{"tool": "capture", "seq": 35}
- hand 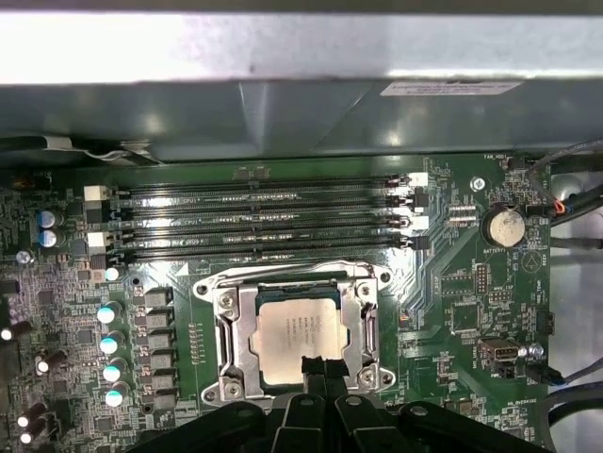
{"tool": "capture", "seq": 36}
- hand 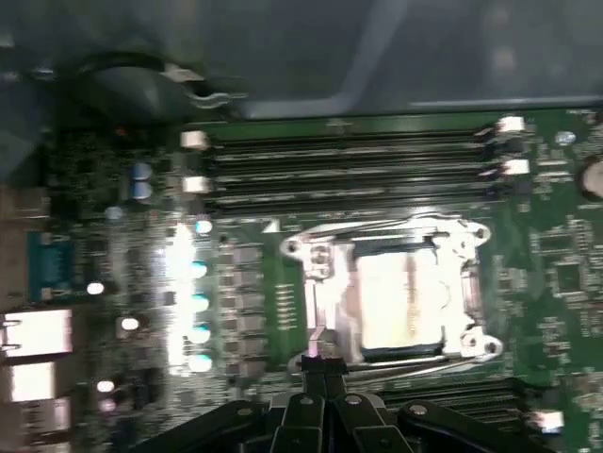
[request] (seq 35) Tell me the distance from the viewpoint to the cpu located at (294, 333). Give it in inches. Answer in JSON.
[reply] {"value_in": 7.4}
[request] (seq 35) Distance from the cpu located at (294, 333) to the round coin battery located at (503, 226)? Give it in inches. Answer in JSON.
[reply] {"value_in": 4.9}
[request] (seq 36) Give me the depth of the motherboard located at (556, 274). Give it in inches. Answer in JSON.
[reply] {"value_in": 7.5}
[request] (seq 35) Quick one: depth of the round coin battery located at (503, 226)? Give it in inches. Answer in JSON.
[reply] {"value_in": 7.8}
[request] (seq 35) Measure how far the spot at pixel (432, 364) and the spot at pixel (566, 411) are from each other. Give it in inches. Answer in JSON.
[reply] {"value_in": 3.7}
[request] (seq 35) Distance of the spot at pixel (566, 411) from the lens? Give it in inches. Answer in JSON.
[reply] {"value_in": 8.7}
